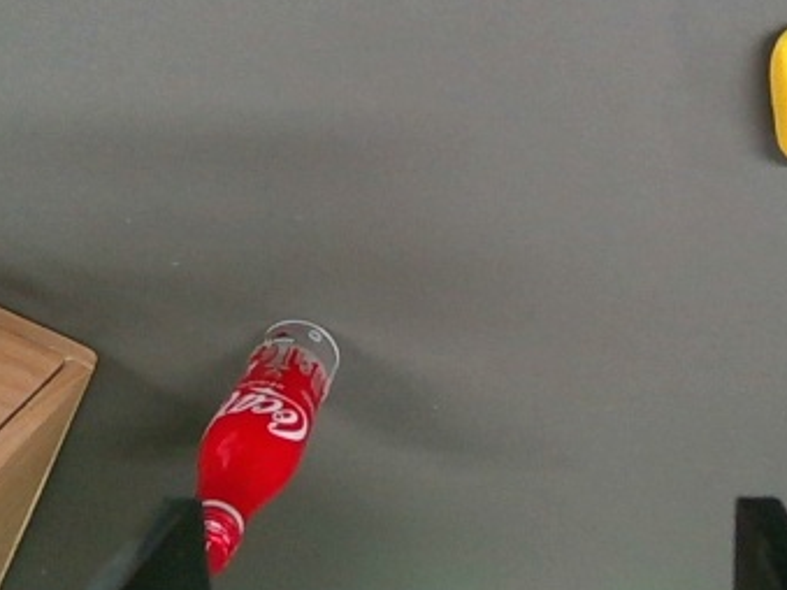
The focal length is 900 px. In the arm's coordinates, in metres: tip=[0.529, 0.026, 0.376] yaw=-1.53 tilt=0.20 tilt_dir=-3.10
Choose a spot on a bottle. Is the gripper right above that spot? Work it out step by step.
Bottle: at (256, 437)
Going straight down, the gripper lands at: (501, 84)
Error right in the picture ≈ -0.129 m
Error up in the picture ≈ -0.160 m
Picture right, in the arm's axes = (cos(yaw), sin(yaw)) = (cos(-1.53), sin(-1.53)) = (0.041, -0.999)
Picture up, in the arm's axes = (-sin(yaw), cos(yaw)) = (0.999, 0.041)
Move = error right × picture right + error up × picture up = -0.129 × (0.041, -0.999) + (-0.160) × (0.999, 0.041) = (-0.165, 0.122) m
Target = tip + move = (0.529, 0.026) + (-0.165, 0.122) = (0.364, 0.148) m
Length of the move = √((-0.165)² + 0.122²) = 0.205 m
Lined up (within 0.02 m)? 0.205 ≥ 0.02, so no
